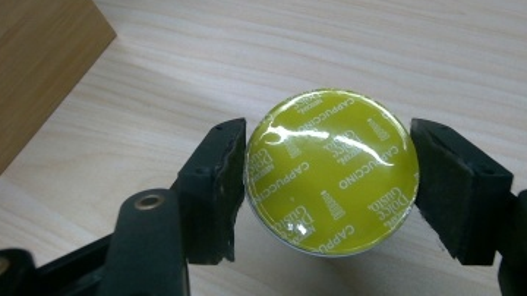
Operator: Which one is less deep in the scene, the coffee capsule or the box?
Robot: the coffee capsule
Operator: The coffee capsule width?
Robot: approximately 4.6 cm
